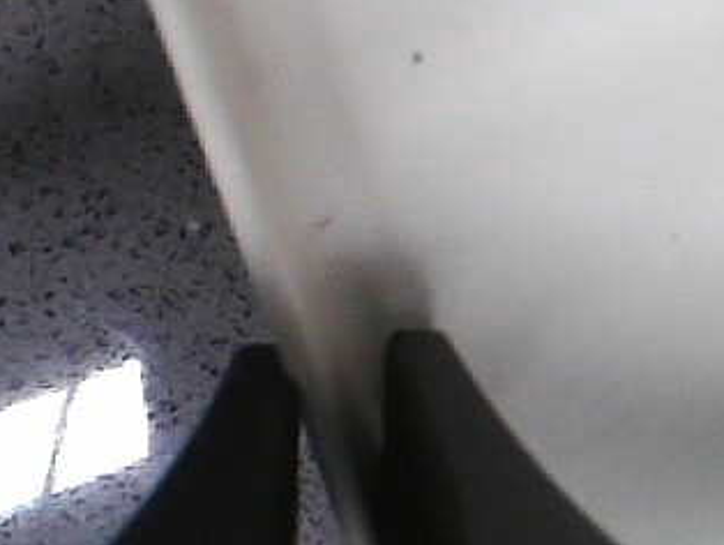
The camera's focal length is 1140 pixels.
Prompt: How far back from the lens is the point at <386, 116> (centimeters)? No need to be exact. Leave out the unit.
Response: 13

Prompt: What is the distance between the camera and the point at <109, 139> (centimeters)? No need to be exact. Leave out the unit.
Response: 24

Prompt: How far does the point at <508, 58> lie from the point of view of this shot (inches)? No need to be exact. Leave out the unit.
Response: 5

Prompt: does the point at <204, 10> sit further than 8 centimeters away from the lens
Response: yes

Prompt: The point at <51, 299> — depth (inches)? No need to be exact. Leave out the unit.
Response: 9

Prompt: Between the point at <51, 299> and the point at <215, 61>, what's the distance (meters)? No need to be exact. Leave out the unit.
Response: 0.12

